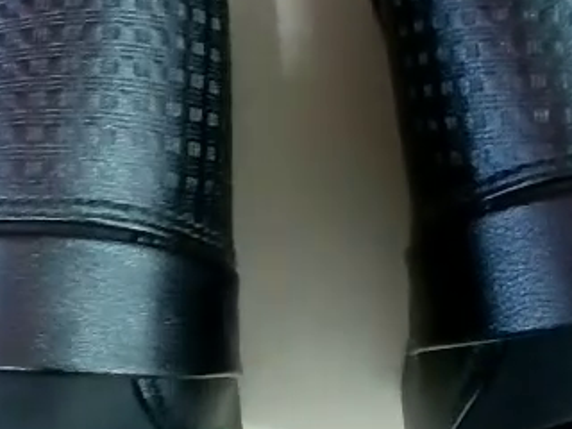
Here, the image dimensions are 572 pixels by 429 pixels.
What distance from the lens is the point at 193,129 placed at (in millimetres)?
119

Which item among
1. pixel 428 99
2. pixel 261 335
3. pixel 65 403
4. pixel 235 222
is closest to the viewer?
pixel 65 403

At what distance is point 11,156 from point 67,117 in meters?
0.012

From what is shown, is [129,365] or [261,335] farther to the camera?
[261,335]

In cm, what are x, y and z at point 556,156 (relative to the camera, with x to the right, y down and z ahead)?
(4.7, -1.1, 10.6)

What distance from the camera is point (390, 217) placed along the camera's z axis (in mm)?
189

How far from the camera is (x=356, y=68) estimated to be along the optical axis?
16.7 cm

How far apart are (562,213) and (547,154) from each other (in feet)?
0.034

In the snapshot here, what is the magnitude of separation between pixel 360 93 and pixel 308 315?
73 mm

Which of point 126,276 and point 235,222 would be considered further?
point 235,222

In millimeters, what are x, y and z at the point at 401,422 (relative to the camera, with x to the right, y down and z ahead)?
(44, 75, 230)

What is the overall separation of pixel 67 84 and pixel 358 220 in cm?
10.4

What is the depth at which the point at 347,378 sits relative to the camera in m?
0.218

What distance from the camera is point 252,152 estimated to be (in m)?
0.177

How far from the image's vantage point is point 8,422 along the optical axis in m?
0.094

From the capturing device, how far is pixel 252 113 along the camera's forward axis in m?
0.172

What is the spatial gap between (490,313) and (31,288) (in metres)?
0.078

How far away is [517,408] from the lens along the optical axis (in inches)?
4.11

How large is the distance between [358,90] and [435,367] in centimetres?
7.7

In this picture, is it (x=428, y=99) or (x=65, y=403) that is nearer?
(x=65, y=403)

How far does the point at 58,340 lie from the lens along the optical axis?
100 millimetres

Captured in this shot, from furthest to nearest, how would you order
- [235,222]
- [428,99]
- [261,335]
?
1. [261,335]
2. [235,222]
3. [428,99]

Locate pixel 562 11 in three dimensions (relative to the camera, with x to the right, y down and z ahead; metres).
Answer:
(0.050, -0.037, 0.106)
